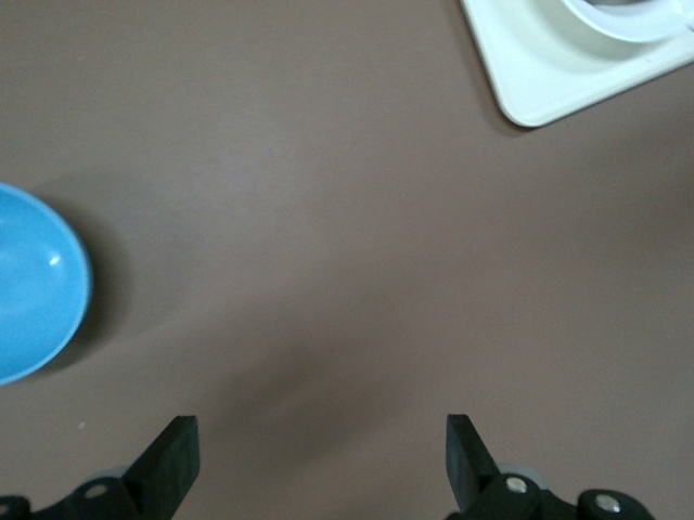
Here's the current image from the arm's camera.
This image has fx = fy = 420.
The axial distance from the jaws to the plate near (45,262) is 14.5 cm.
The end effector points straight at the plate near (45,262) after shifting 21.3 cm to the left and 5.1 cm up.
